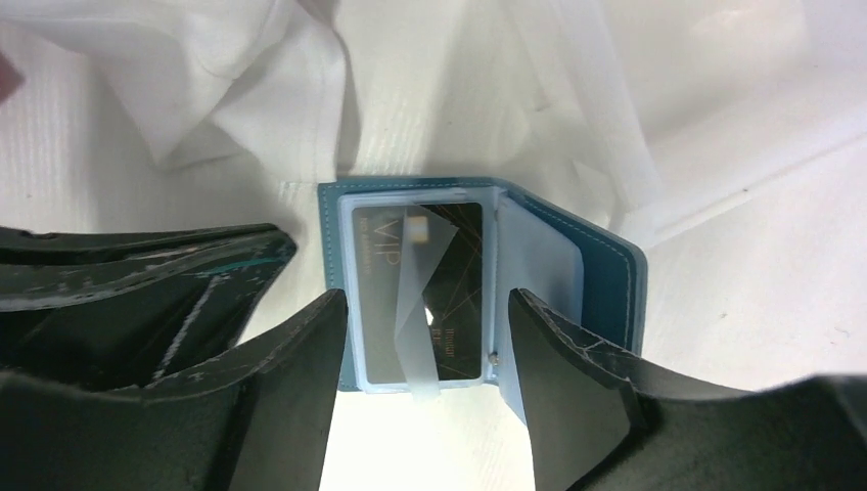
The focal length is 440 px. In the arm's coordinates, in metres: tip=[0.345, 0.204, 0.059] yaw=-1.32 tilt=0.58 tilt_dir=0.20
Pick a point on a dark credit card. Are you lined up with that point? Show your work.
Dark credit card: pixel (453, 291)
Going straight down, the gripper lands at: (424, 259)
Gap right in the image ≈ 0.012 m
Gap up in the image ≈ -0.014 m
Image right, in the arm's axes = (cos(yaw), sin(yaw)) = (cos(-1.32), sin(-1.32)) = (0.248, -0.969)
Image up, in the arm's axes = (-sin(yaw), cos(yaw)) = (0.969, 0.248)
Move = gap right * image right + gap up * image up = 0.012 * (0.248, -0.969) + (-0.014) * (0.969, 0.248) = (-0.011, -0.015) m
Target = tip + move = (0.345, 0.204) + (-0.011, -0.015) = (0.334, 0.189) m
Length of the move = sqrt((-0.011)^2 + (-0.015)^2) = 0.019 m
Lined up (within 0.02 m)? 0.019 < 0.02, so yes
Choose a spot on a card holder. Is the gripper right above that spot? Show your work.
Card holder: pixel (549, 255)
Going straight down, the gripper lands at: (424, 259)
Gap right in the image ≈ 0.041 m
Gap up in the image ≈ 0.014 m
Image right, in the arm's axes = (cos(yaw), sin(yaw)) = (cos(-1.32), sin(-1.32)) = (0.248, -0.969)
Image up, in the arm's axes = (-sin(yaw), cos(yaw)) = (0.969, 0.248)
Move = gap right * image right + gap up * image up = 0.041 * (0.248, -0.969) + 0.014 * (0.969, 0.248) = (0.024, -0.036) m
Target = tip + move = (0.345, 0.204) + (0.024, -0.036) = (0.369, 0.168) m
Length of the move = sqrt(0.024^2 + (-0.036)^2) = 0.043 m
Lined up (within 0.02 m)? 0.043 >= 0.02, so no
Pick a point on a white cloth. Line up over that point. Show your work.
White cloth: pixel (224, 69)
Going straight down, the gripper lands at: (424, 259)
Gap right in the image ≈ -0.067 m
Gap up in the image ≈ 0.073 m
Image right, in the arm's axes = (cos(yaw), sin(yaw)) = (cos(-1.32), sin(-1.32)) = (0.248, -0.969)
Image up, in the arm's axes = (-sin(yaw), cos(yaw)) = (0.969, 0.248)
Move = gap right * image right + gap up * image up = -0.067 * (0.248, -0.969) + 0.073 * (0.969, 0.248) = (0.054, 0.083) m
Target = tip + move = (0.345, 0.204) + (0.054, 0.083) = (0.399, 0.287) m
Length of the move = sqrt(0.054^2 + 0.083^2) = 0.099 m
Lined up before moving (within 0.02 m)? 0.099 >= 0.02, so no
